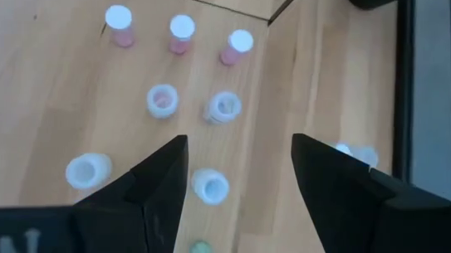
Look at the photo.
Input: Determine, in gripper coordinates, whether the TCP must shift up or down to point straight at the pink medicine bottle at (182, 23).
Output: Up
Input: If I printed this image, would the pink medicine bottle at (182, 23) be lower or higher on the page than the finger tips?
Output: Higher
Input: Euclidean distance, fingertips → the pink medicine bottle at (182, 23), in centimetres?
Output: About 21.4 cm
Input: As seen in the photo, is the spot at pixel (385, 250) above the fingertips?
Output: No
